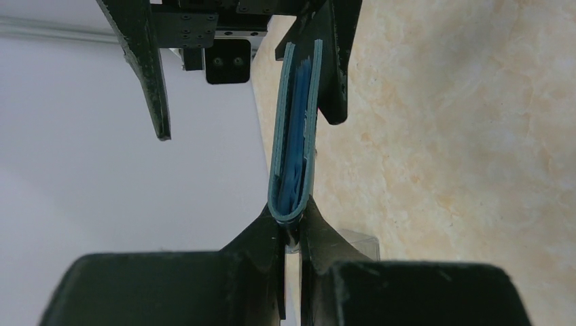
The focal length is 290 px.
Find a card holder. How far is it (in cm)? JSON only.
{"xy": [291, 183], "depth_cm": 10.1}
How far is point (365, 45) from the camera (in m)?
0.453
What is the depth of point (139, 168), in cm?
71.5
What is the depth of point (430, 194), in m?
0.364
